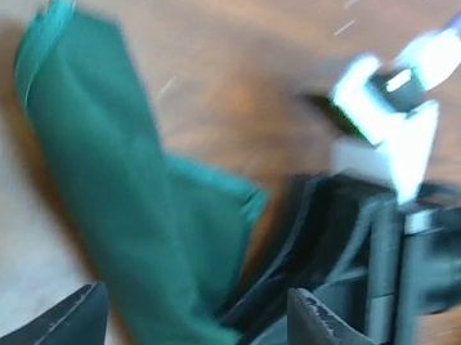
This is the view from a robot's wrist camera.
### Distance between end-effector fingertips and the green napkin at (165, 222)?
about 6.7 centimeters

